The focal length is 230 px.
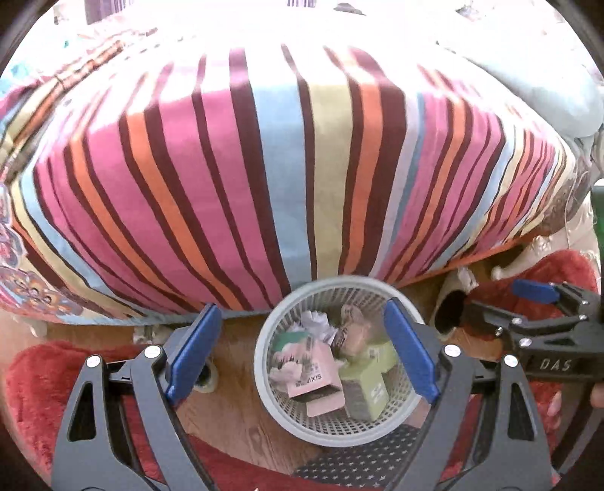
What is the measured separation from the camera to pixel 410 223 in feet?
0.827

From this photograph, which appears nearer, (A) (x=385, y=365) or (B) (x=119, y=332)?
(A) (x=385, y=365)

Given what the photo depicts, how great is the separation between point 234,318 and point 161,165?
1.426 ft

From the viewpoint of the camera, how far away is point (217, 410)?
40.6cm

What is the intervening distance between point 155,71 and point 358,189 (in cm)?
22.9

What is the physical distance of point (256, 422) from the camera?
0.401 metres

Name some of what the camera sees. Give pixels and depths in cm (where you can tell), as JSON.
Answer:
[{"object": "striped bed cover", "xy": [264, 170], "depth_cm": 16.8}, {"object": "red shaggy rug", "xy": [33, 378]}, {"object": "pale mesh waste basket", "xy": [261, 365]}, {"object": "pink carton", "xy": [313, 374], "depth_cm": 26.9}]

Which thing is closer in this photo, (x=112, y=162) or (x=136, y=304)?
(x=112, y=162)

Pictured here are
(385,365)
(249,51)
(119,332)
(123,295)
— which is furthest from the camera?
(119,332)

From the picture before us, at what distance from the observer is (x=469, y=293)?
1.252ft

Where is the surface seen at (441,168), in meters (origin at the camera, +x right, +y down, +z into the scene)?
(0.142, -0.078, 0.195)

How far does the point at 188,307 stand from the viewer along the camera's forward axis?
0.320 m

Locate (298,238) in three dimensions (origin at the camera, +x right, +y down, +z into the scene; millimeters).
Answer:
(-3, -7, 234)

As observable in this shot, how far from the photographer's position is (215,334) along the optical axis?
0.337 feet

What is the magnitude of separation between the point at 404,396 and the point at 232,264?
1.010ft

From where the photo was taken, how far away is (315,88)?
134mm

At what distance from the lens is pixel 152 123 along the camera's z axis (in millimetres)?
122

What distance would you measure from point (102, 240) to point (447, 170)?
14.27 inches
